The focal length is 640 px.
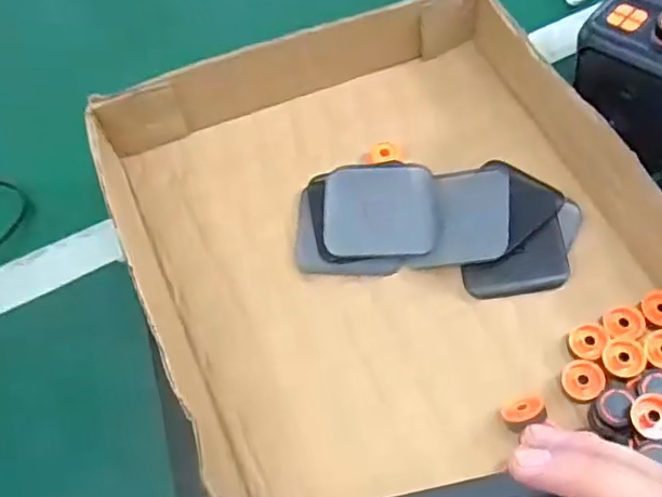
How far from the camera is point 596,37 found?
42.4cm

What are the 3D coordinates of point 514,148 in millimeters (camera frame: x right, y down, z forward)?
(142, -76, 490)

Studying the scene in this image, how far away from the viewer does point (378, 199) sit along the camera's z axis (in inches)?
17.87

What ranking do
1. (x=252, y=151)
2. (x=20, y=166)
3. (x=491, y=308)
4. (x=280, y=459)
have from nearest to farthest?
1. (x=280, y=459)
2. (x=491, y=308)
3. (x=252, y=151)
4. (x=20, y=166)

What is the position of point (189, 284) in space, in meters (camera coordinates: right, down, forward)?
(-0.093, 0.026, 0.447)

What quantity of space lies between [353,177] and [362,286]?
0.266 ft

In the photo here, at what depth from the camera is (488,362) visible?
0.399m

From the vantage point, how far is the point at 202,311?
1.428ft

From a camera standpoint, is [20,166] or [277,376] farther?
[20,166]

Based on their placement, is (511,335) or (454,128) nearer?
(511,335)

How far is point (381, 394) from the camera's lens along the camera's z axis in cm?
39.8

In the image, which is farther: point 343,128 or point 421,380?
point 343,128

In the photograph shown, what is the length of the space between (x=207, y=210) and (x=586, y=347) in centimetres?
28.1

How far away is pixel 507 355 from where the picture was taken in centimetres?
39.8

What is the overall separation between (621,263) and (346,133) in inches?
9.21

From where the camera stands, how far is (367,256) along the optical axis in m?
0.441

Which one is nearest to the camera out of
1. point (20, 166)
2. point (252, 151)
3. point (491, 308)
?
point (491, 308)

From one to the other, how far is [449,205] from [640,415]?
0.188 m

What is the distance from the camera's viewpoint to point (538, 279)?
417mm

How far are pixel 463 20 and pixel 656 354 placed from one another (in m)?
0.305

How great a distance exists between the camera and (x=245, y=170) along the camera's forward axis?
1.645 ft

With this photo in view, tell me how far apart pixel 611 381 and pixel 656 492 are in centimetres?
20.5

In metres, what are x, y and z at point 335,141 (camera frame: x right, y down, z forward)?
(0.006, -0.082, 0.518)
